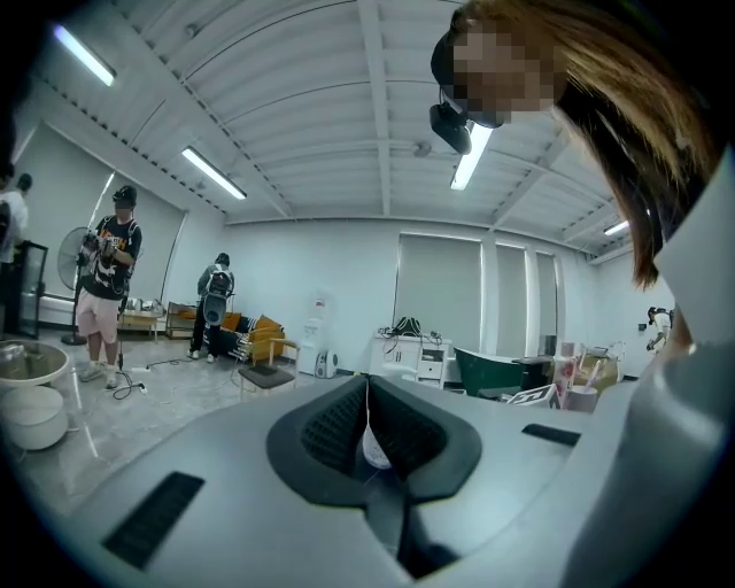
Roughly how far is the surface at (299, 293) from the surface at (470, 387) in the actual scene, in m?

3.47

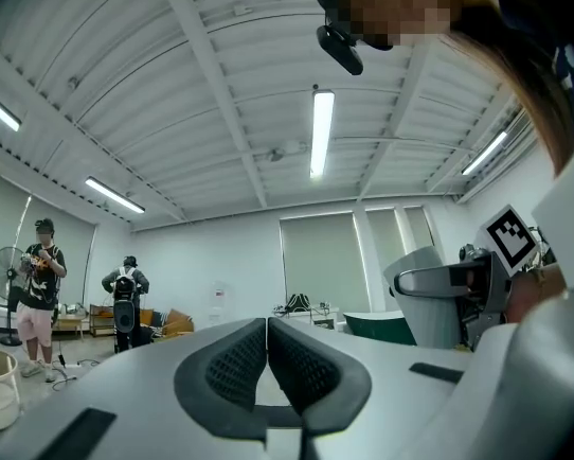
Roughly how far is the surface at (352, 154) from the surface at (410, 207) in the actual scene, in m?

2.55

